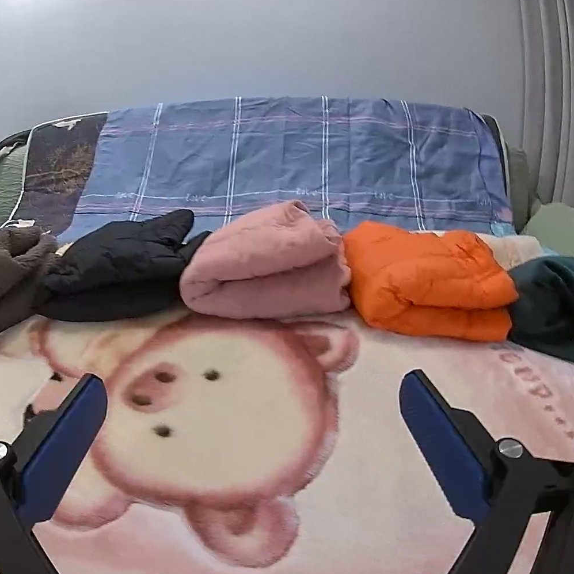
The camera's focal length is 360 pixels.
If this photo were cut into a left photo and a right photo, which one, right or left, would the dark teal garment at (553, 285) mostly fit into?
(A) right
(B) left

A

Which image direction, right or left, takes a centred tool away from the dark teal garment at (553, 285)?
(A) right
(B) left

B

